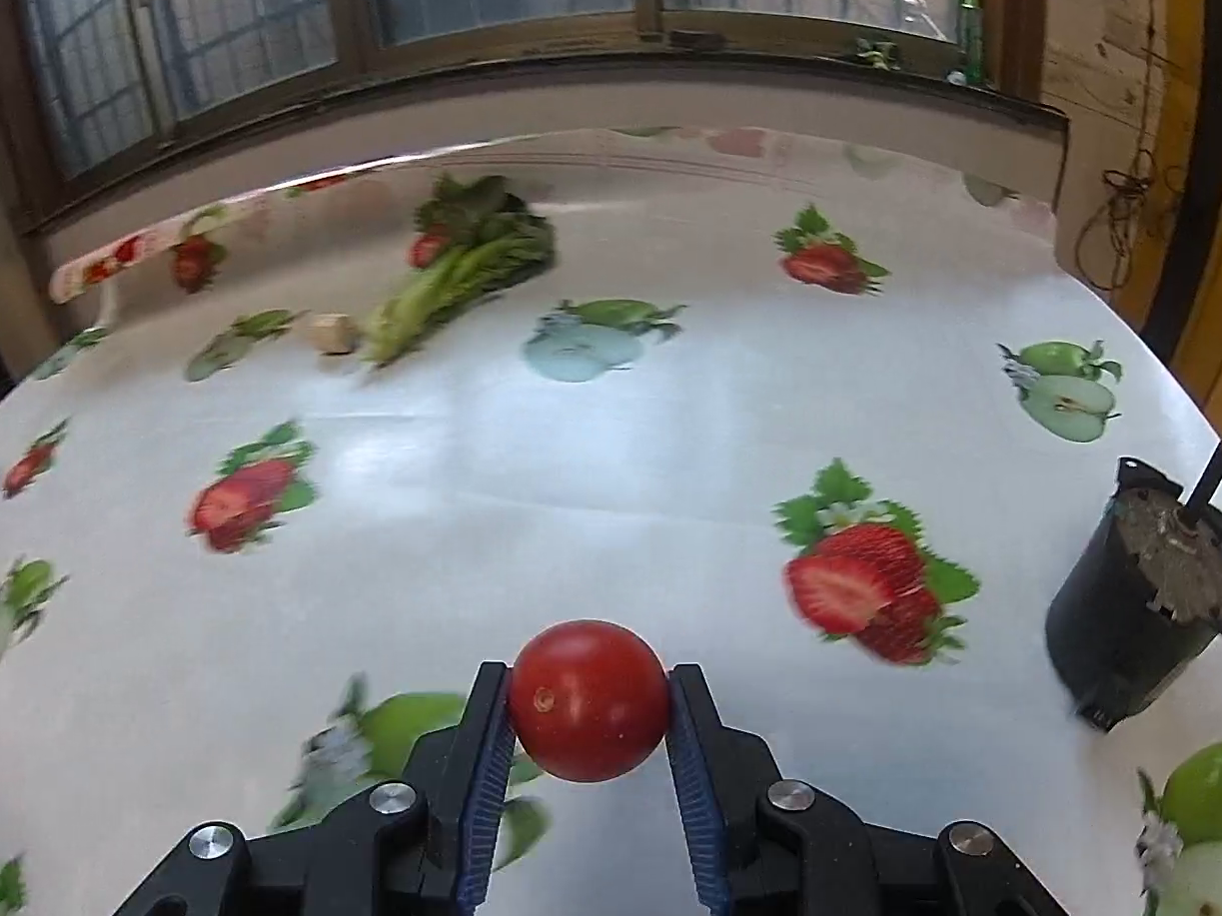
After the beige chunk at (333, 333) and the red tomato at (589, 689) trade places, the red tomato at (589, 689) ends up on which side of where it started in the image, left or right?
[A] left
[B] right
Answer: A
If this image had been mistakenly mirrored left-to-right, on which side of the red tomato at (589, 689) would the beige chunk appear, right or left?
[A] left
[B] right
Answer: B
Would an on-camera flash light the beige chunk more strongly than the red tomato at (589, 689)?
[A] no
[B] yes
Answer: A
